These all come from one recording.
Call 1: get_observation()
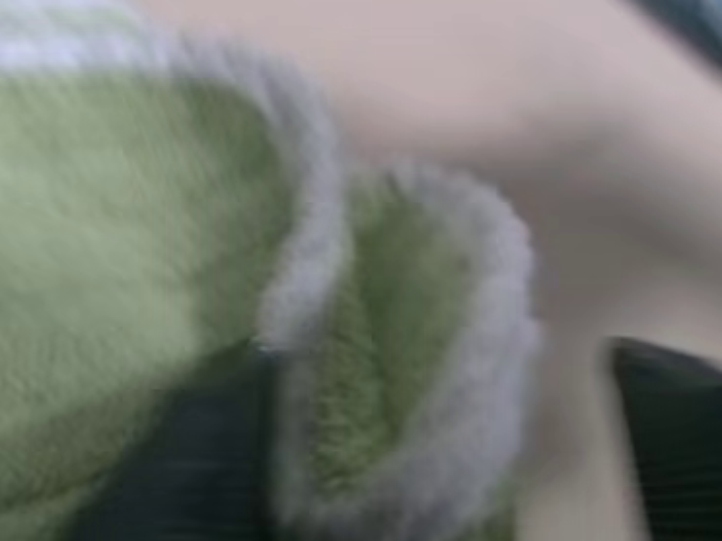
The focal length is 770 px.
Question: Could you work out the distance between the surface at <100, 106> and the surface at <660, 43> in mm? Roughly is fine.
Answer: approx. 305 mm

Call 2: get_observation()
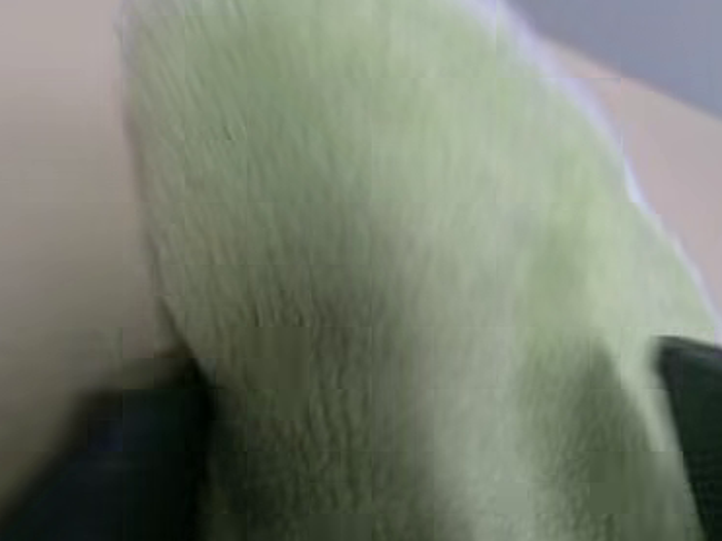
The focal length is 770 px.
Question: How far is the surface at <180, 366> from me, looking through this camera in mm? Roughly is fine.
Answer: approx. 84 mm

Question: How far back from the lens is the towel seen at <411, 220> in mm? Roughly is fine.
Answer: approx. 92 mm

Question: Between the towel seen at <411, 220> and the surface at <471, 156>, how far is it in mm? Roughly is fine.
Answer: approx. 17 mm

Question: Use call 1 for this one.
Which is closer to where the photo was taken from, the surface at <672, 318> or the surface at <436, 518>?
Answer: the surface at <436, 518>

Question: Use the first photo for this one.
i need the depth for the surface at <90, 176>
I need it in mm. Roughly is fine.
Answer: approx. 126 mm

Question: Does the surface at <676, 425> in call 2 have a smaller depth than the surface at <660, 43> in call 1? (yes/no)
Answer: yes

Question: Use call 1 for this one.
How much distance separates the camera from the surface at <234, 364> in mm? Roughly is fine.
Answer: approx. 86 mm

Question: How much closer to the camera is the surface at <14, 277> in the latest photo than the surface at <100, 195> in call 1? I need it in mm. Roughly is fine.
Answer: 23 mm

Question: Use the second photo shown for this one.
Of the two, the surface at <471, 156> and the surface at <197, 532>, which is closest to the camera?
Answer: the surface at <197, 532>

